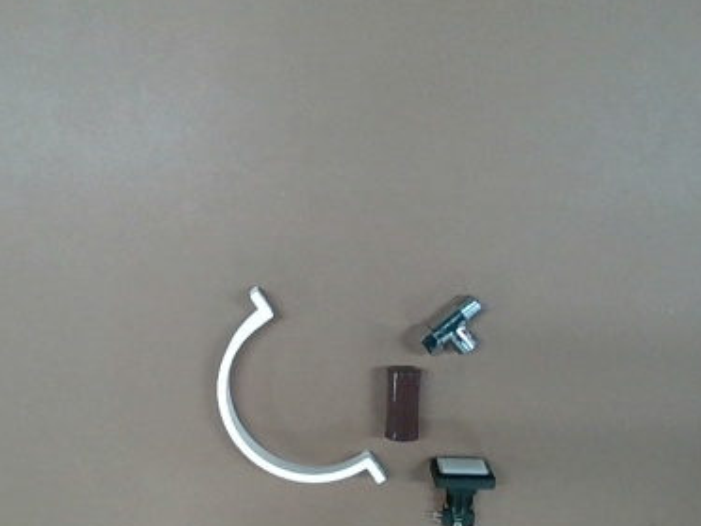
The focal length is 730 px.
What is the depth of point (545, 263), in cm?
61.4
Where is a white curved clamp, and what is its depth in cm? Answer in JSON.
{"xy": [283, 468], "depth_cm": 63.7}
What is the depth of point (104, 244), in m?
0.633
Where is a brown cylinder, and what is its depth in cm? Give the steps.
Location: (402, 378)
Edges: (402, 440), (404, 367)
Apparent size = √((404 - 402)² + (440 - 367)²) = 73 px
Physical size ≈ 6.3 cm
Distance = focal length × physical size / apparent size = 730 × 6.3 / 73 = 63.0 cm
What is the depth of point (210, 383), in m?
0.648
